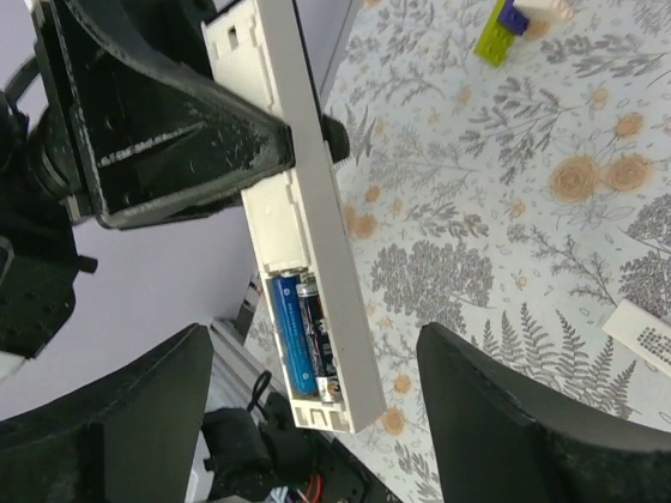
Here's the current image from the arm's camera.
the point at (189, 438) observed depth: 12.3 cm
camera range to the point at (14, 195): 26.4 cm
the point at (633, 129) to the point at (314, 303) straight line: 35.1 cm
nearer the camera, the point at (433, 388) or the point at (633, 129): The point at (433, 388)
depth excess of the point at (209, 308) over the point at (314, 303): 65.4 cm
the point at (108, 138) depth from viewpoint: 19.5 cm
